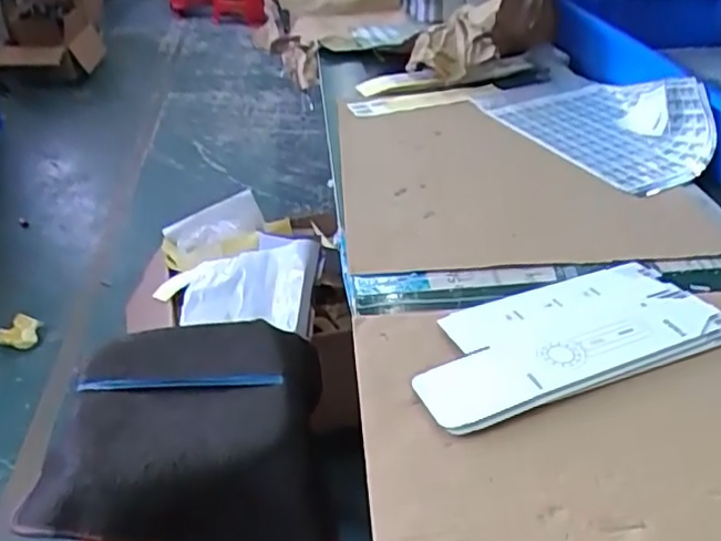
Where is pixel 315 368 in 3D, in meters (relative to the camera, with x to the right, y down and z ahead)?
(-0.071, 0.155, 1.057)

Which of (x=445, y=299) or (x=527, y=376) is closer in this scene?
(x=527, y=376)

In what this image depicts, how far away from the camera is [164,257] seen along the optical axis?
1536mm

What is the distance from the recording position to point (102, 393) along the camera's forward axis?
90.7cm

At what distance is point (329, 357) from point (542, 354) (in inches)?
30.19

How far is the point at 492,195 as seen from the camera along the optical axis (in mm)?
888

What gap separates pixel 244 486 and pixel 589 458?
0.476 metres

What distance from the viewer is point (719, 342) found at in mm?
555

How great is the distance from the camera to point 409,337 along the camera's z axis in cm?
57.7

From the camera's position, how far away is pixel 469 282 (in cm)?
65.8

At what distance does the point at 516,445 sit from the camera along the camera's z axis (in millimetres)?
480

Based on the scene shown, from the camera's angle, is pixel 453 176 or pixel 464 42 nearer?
pixel 453 176

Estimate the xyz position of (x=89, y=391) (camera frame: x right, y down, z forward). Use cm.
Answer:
(-36.3, 16.3, 90.8)

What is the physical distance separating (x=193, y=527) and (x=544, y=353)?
1.635 ft

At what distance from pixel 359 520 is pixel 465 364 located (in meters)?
0.894

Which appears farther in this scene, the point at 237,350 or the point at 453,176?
the point at 237,350

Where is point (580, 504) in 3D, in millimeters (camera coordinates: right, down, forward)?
(145, 154, 432)

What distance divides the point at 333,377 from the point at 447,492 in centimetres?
83.6

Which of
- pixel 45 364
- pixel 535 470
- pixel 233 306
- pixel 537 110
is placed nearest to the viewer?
pixel 535 470

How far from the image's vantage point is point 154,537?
783mm

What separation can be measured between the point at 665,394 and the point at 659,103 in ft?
1.812

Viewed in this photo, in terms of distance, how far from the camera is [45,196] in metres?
2.650

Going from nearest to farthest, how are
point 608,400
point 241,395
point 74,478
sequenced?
1. point 608,400
2. point 74,478
3. point 241,395
